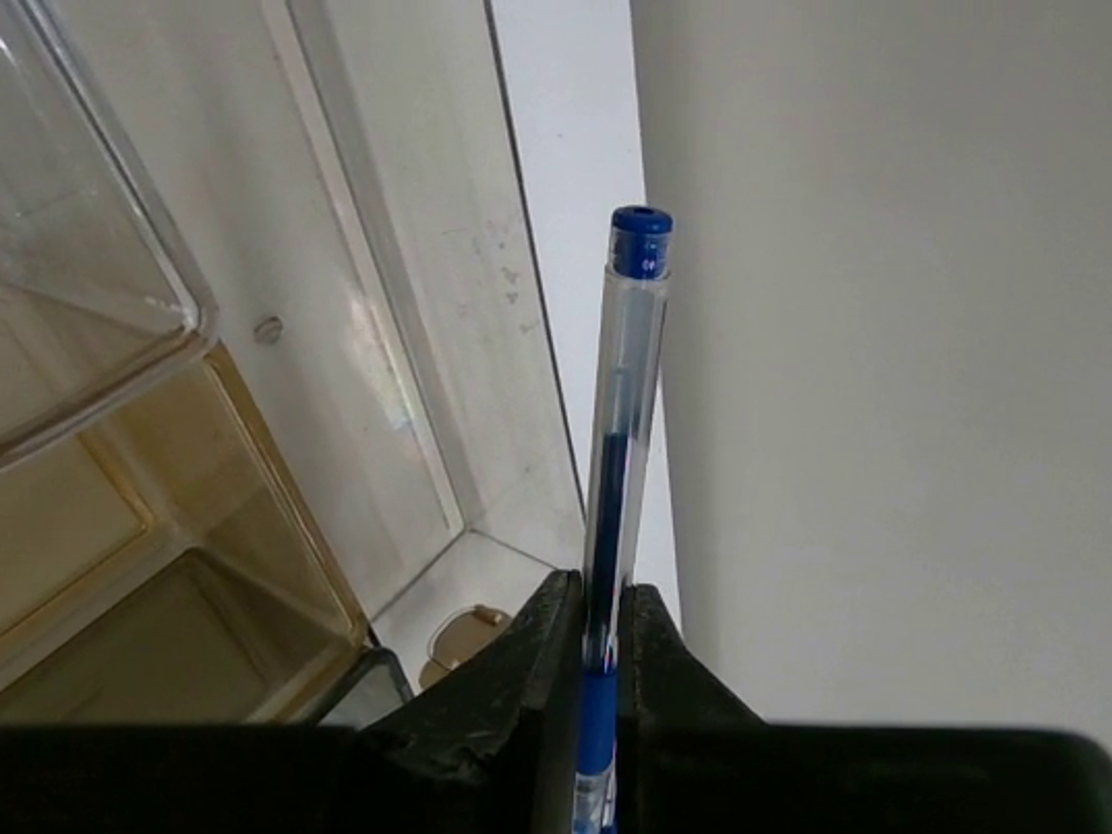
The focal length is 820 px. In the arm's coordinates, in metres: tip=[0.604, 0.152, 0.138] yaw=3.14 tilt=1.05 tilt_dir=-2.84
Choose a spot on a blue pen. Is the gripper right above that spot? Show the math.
Blue pen: at (640, 228)
Going straight down, the gripper lands at: (214, 429)
Error right in the image: about -0.006 m (measured parallel to the ground, though from here the point appears right of the landing spot)
Error up in the image: about 0.070 m
Image right, in the arm's axes = (cos(yaw), sin(yaw)) = (cos(3.14), sin(3.14)) = (-1.000, 0.002)
Image up, in the arm's axes = (-sin(yaw), cos(yaw)) = (-0.002, -1.000)
Move = error right * image right + error up * image up = -0.006 * (-1.000, 0.002) + 0.070 * (-0.002, -1.000) = (0.006, -0.070) m
Target = tip + move = (0.604, 0.152) + (0.006, -0.070) = (0.610, 0.082) m
Length of the move = sqrt(0.006^2 + (-0.070)^2) = 0.070 m
Lined up (within 0.02 m)? 0.070 >= 0.02, so no
